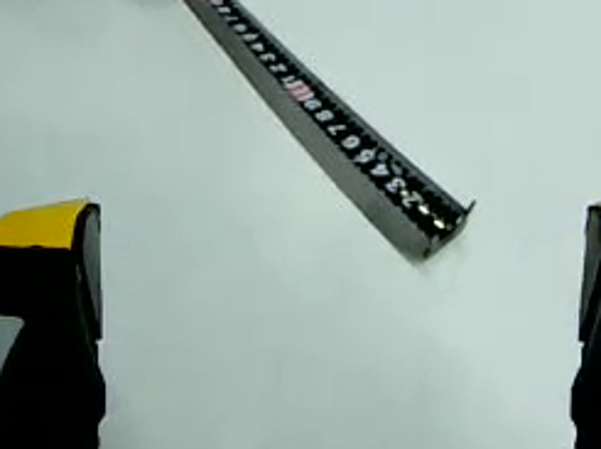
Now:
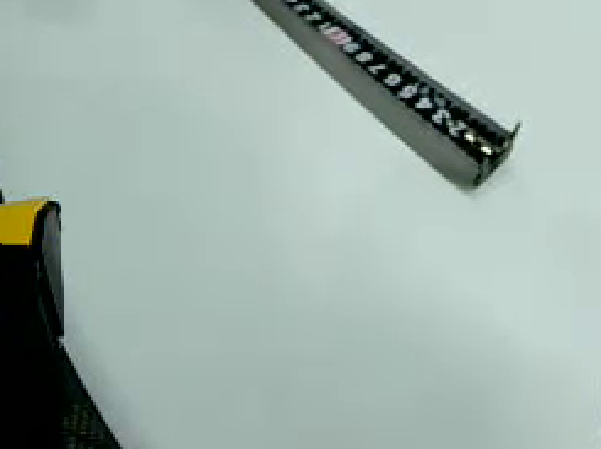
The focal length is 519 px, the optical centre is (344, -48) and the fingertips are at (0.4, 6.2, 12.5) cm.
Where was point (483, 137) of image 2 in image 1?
[437, 211]
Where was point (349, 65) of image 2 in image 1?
[309, 123]
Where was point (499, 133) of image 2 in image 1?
[453, 208]
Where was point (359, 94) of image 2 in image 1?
[316, 154]
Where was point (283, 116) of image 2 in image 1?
[238, 169]
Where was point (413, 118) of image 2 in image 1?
[367, 185]
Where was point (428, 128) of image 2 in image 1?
[381, 197]
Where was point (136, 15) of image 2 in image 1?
[106, 47]
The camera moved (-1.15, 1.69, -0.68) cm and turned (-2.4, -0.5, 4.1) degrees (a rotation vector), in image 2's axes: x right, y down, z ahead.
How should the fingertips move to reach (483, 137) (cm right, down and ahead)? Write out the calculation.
Match in image 1: (437, 211)
Lens distortion: too large to triangulate
Depth ≈ 19.9 cm
Right of the camera ≈ 5.7 cm
Down from the camera ≈ 7.6 cm
From the fingertips = (right, down, depth) − fingertips = (5.7, 7.6, 19.9) − (0.4, 6.2, 12.5) = (5.3, 1.4, 7.4) cm
Between the fingers? no
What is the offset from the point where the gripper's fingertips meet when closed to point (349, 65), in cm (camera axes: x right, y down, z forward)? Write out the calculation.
Match in image 1: (309, 123)
Lens distortion: too large to triangulate
Depth ≈ 24.1 cm
Right of the camera = (x − centre x) × depth ÷ focal length = (349 − 344) × 24.1 ÷ 519 = 0.2 cm
Down from the camera = (y − centre y) × depth ÷ focal length = (65 − (-48)) × 24.1 ÷ 519 = 5.2 cm
From the fingertips = (right, down, depth) − fingertips = (0.2, 5.2, 24.1) − (0.4, 6.2, 12.5) = (-0.2, -1.0, 11.6) cm
Between the fingers? no
